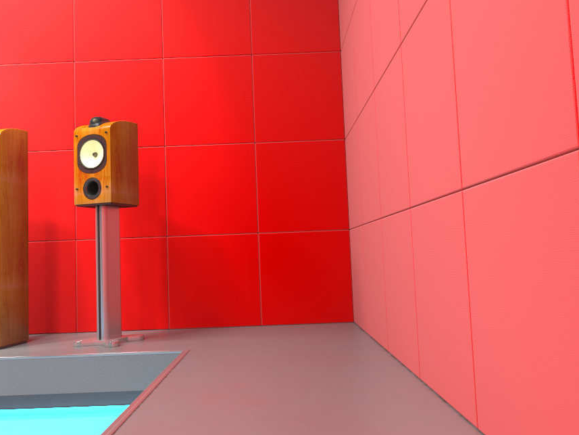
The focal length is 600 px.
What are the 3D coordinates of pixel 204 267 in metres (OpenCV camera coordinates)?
(-0.46, 0.27, 3.26)

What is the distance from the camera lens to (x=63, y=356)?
244 cm

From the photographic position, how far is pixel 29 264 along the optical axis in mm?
3238

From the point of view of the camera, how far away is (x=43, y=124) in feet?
10.8

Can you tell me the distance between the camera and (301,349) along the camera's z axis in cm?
240

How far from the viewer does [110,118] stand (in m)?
3.30

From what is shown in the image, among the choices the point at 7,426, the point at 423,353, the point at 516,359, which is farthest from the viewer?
the point at 7,426

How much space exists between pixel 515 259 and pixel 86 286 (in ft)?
8.81

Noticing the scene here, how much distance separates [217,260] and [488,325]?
2230 millimetres

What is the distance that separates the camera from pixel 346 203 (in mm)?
3295

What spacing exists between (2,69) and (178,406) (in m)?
2.57

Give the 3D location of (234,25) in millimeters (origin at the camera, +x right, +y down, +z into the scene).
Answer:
(-308, -1081, 3345)

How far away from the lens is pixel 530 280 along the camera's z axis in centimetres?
97

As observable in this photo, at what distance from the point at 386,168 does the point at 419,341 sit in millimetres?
665

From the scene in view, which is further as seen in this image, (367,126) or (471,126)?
(367,126)

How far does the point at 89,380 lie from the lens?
2433mm

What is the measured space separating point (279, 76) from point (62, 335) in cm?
182

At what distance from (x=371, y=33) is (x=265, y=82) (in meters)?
1.09

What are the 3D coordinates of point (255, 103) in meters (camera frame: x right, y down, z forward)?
(-0.19, -0.63, 3.32)

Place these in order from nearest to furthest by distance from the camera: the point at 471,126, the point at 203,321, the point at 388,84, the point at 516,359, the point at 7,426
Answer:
1. the point at 516,359
2. the point at 471,126
3. the point at 388,84
4. the point at 7,426
5. the point at 203,321

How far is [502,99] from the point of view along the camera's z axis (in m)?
1.04

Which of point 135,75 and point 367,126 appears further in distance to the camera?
point 135,75

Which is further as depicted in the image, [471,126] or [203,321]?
[203,321]
